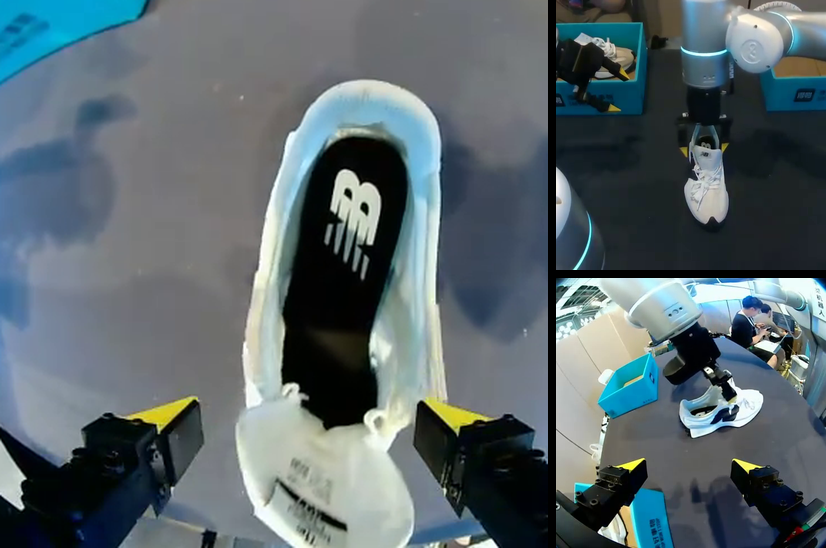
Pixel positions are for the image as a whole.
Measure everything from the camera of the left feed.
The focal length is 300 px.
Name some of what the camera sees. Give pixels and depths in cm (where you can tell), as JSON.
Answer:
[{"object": "white tongue", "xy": [325, 493]}, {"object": "shoe", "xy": [261, 308], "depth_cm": 12.5}]

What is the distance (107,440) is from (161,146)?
20.4 centimetres

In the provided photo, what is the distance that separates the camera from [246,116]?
0.191 meters

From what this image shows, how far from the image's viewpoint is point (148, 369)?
25.8cm

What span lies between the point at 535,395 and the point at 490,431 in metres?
0.263

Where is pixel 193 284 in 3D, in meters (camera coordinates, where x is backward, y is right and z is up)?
(-0.228, -0.063, -0.007)

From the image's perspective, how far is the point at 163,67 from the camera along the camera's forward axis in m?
0.189

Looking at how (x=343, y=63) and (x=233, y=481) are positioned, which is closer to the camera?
(x=343, y=63)

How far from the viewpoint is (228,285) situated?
0.733ft

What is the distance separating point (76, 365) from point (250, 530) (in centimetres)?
32.6

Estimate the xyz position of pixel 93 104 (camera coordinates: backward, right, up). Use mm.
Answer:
(-204, -168, 154)

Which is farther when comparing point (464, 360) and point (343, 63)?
point (464, 360)

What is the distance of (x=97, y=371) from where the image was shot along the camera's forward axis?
0.895ft

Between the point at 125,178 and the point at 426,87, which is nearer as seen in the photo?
the point at 426,87

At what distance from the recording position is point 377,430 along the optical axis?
127mm

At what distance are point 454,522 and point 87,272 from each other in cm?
56.9

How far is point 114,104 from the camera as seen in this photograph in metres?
0.202

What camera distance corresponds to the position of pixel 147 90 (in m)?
0.195
